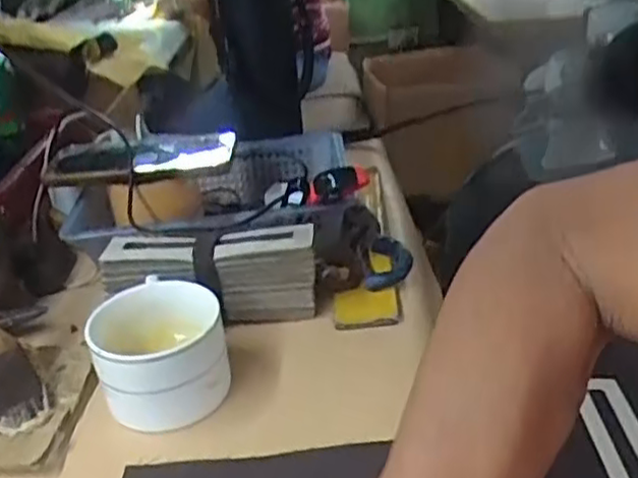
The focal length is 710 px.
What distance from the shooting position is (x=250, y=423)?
0.436 metres

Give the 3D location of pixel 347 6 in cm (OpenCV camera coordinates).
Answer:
(10.4, -85.1, 259.0)

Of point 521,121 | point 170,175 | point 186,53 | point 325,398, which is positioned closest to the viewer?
point 325,398

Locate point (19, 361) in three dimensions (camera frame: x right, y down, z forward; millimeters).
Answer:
(-195, 80, 453)

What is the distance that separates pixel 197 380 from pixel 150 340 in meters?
0.070

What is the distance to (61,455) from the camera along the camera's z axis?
16.68 inches

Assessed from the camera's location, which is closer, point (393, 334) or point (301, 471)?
point (301, 471)

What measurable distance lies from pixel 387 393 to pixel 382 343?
52 millimetres

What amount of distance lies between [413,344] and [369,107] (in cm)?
129.9

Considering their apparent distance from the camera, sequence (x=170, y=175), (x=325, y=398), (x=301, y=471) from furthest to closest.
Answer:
(x=170, y=175) → (x=325, y=398) → (x=301, y=471)

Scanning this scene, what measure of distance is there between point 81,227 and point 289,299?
18.7 cm

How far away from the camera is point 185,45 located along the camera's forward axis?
78.22 inches

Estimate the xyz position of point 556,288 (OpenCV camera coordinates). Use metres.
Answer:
(0.091, 0.019, 0.276)

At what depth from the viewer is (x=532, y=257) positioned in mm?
288

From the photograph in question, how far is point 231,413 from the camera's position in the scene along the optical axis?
0.446 metres

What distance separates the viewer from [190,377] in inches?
16.91

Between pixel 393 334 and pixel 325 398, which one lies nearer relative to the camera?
pixel 325 398

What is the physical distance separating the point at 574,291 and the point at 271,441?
0.219 m

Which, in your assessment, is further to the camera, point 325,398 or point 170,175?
point 170,175

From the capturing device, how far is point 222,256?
51.1cm

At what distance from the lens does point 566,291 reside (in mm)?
274

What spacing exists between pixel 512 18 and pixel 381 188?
0.900 m

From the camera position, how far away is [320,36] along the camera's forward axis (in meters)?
1.907
